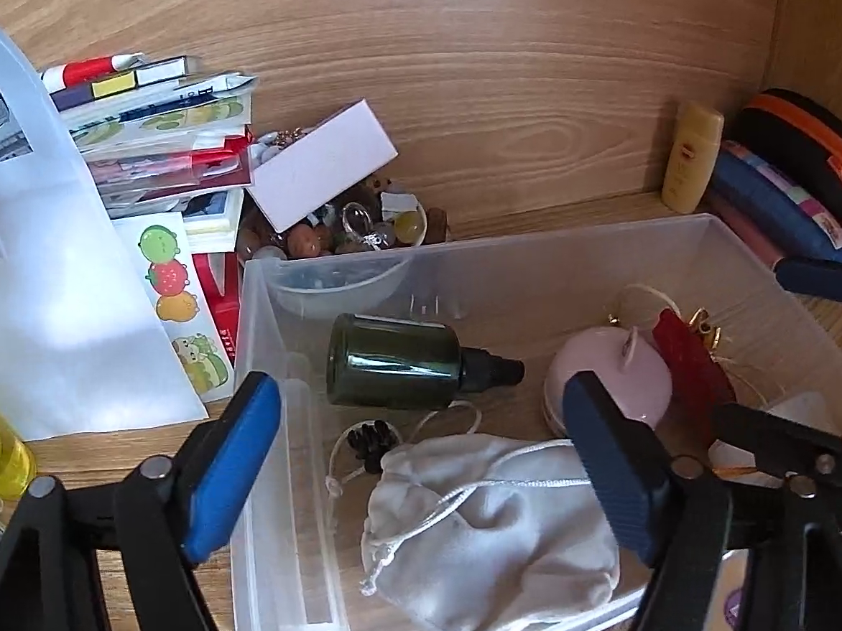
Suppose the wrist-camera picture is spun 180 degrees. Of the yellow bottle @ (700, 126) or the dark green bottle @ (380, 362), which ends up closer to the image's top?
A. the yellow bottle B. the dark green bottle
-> B.
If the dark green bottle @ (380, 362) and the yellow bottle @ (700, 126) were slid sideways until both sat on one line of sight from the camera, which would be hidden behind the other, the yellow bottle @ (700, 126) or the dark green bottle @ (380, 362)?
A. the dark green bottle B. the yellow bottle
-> B.
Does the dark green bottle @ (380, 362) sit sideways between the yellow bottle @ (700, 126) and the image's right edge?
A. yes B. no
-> B.
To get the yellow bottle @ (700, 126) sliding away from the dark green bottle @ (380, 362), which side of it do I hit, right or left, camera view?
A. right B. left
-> B.
